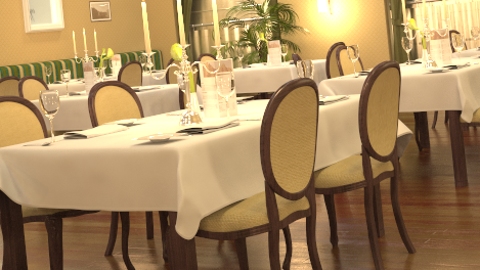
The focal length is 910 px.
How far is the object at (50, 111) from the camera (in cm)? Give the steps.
Edge pixels: (48, 90), (54, 143)
Real span ≈ 23.1 cm
Apparent span = √((54 − 48)² + (143 − 90)²) = 53 px
Depth = focal length × real span / apparent span = 910 × 23.1 / 53 = 396.6 cm
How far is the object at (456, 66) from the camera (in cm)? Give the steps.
Edge pixels: (442, 67), (471, 64)
Real span ≈ 20.7 cm
Apparent span = √((471 − 442)² + (67 − 64)²) = 29 px
Depth = focal length × real span / apparent span = 910 × 20.7 / 29 = 649.6 cm
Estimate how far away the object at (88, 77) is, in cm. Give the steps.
Edge pixels: (83, 62), (86, 94)
Real span ≈ 27.2 cm
Apparent span = √((86 − 83)² + (94 − 62)²) = 32 px
Depth = focal length × real span / apparent span = 910 × 27.2 / 32 = 773.5 cm
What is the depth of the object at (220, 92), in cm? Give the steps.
Edge pixels: (215, 60), (222, 117)
Real span ≈ 28.0 cm
Apparent span = √((222 − 215)² + (117 − 60)²) = 57 px
Depth = focal length × real span / apparent span = 910 × 28.0 / 57 = 447.0 cm
